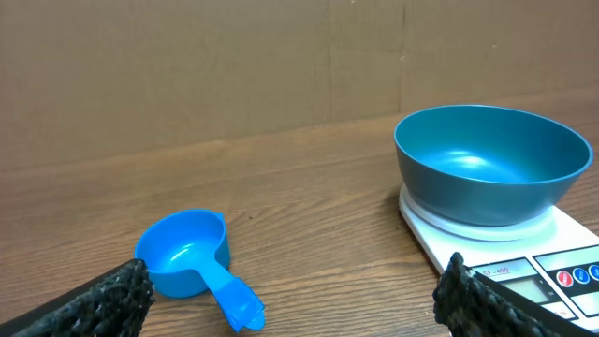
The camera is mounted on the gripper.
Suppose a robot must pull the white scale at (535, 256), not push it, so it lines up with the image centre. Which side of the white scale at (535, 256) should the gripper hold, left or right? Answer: Left.
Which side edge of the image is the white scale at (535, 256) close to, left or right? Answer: Right.
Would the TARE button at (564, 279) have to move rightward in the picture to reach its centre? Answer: No.
